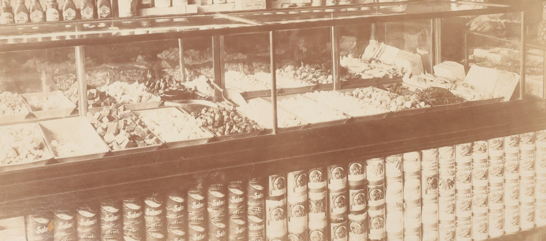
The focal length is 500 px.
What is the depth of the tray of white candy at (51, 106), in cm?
237.9
